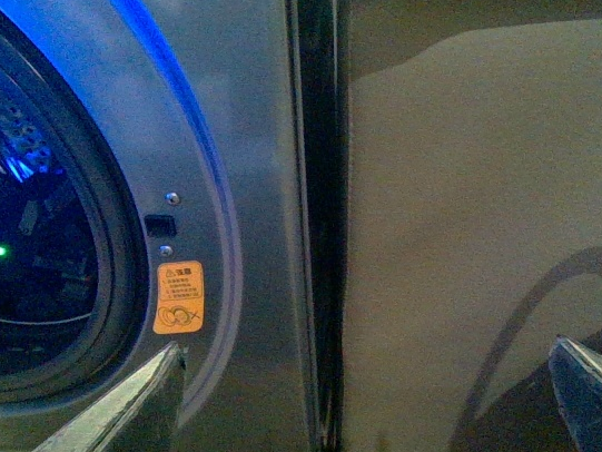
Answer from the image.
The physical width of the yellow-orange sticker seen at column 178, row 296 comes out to 0.034 m.
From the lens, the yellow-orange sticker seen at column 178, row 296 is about 0.304 m away.
